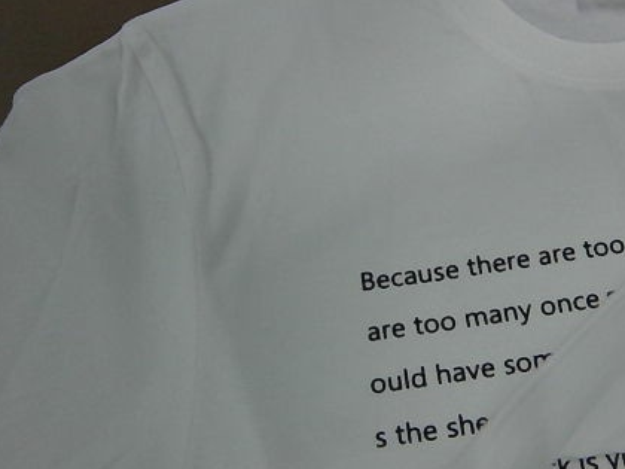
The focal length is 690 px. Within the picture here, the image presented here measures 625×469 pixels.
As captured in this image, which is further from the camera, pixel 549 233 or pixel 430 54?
pixel 430 54

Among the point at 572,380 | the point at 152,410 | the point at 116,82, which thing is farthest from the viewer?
the point at 116,82

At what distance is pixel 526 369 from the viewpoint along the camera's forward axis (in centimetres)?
30.3

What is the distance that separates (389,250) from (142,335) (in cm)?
11.8

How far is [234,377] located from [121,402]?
0.05m

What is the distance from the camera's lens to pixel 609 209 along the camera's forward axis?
0.32 meters

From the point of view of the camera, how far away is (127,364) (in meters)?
0.32

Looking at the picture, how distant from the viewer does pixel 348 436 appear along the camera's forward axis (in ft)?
1.00

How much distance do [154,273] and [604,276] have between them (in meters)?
0.21

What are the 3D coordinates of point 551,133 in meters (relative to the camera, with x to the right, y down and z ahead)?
(0.116, -0.049, 0.324)

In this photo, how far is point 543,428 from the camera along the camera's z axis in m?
0.29

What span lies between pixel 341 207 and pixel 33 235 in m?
0.14

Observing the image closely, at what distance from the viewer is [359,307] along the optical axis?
12.37 inches

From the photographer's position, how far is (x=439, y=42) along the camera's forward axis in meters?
0.34

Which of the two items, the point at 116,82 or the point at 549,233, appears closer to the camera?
the point at 549,233

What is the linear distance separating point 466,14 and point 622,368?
0.18 metres

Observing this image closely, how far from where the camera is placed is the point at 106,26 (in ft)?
1.16

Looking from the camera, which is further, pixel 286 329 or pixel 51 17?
pixel 51 17

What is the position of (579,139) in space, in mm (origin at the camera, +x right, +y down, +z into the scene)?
(129, -46, 322)

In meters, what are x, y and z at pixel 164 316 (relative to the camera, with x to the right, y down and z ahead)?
(-0.067, 0.037, 0.323)

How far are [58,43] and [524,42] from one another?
23.4 centimetres

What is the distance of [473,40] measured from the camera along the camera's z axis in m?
0.33

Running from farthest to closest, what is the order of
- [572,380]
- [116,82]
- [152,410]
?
1. [116,82]
2. [152,410]
3. [572,380]
